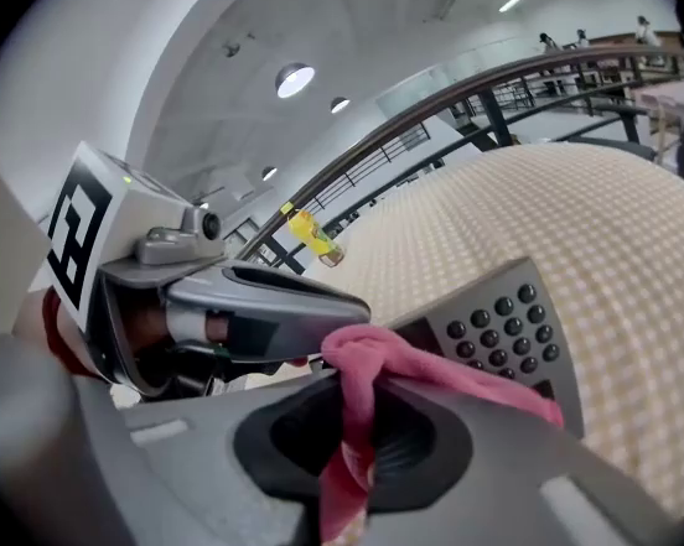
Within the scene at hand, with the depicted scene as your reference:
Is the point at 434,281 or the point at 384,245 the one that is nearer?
the point at 434,281

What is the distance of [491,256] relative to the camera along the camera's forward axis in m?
0.213

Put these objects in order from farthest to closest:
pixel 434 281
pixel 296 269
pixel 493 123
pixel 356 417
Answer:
pixel 296 269 > pixel 493 123 > pixel 434 281 > pixel 356 417

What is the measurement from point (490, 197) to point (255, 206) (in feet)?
25.999

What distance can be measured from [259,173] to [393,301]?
7.194 meters

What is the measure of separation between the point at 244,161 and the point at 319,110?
9.256 feet

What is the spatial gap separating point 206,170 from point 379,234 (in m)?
6.002

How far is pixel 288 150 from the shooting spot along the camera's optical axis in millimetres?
5893

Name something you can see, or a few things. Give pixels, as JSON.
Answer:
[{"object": "pink cloth", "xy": [433, 377]}]

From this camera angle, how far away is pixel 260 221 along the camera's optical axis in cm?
700.0

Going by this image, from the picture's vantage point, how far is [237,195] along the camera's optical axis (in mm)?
4675

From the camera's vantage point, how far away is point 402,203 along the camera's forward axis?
0.573m

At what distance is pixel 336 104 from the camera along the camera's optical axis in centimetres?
425.7

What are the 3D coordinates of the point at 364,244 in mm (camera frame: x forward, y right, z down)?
(544, 67, -84)

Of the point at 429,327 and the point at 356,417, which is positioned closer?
the point at 356,417

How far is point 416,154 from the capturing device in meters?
5.371

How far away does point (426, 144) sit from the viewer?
5226mm

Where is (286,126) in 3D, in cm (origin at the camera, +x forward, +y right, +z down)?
(489.5, -178.9, -452.8)
